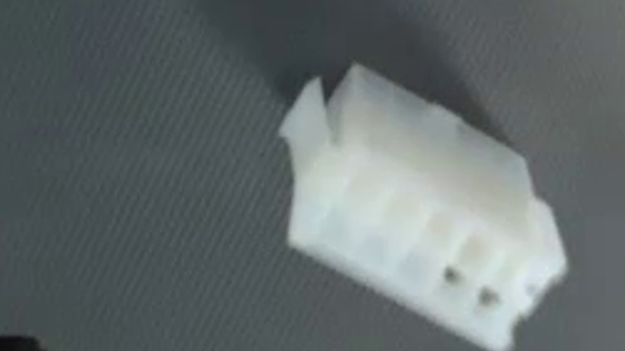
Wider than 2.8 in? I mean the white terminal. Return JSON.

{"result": false}

